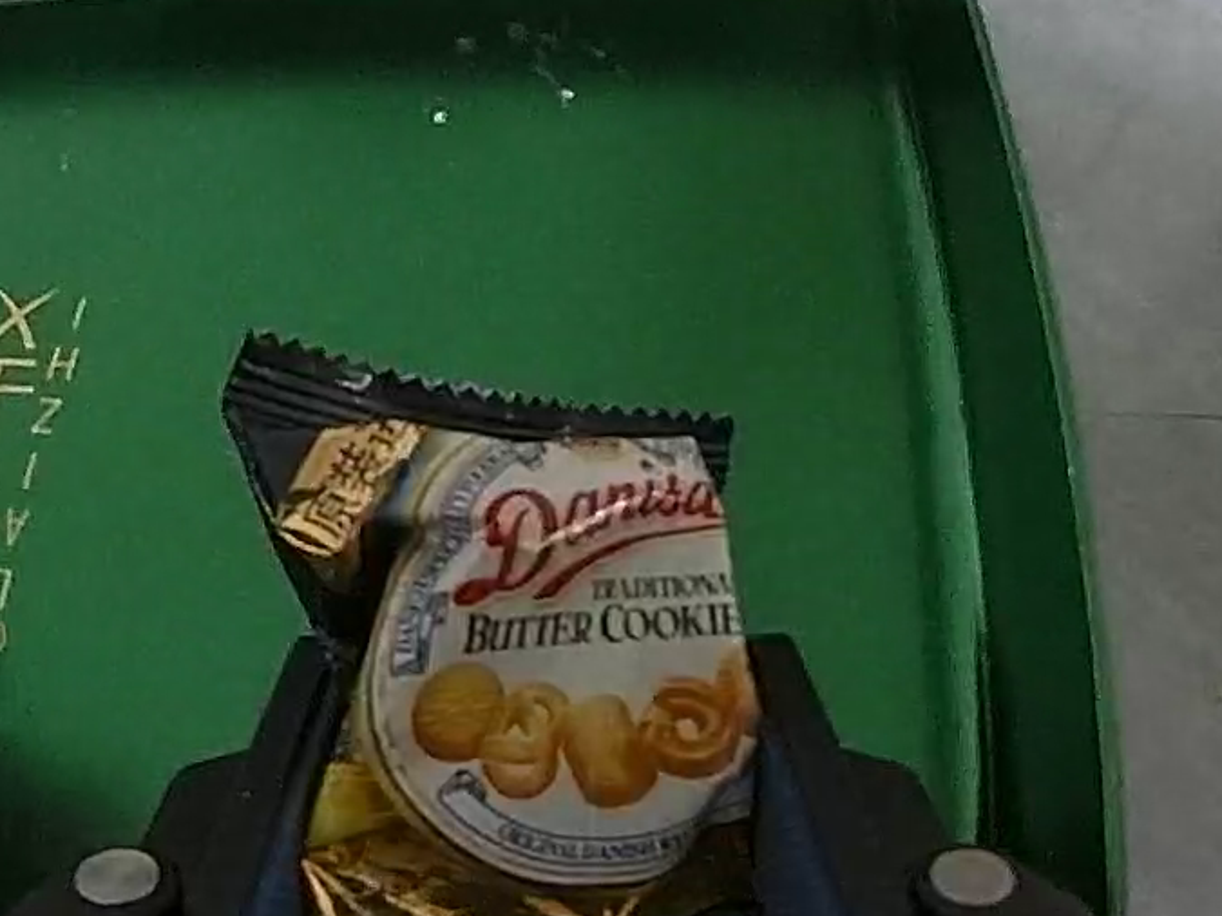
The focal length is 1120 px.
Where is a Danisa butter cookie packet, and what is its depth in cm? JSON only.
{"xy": [527, 869], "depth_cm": 9.0}
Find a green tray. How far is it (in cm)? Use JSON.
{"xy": [587, 116], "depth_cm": 18.1}
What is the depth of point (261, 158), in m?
0.18
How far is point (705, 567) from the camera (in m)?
0.10
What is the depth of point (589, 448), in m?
0.10
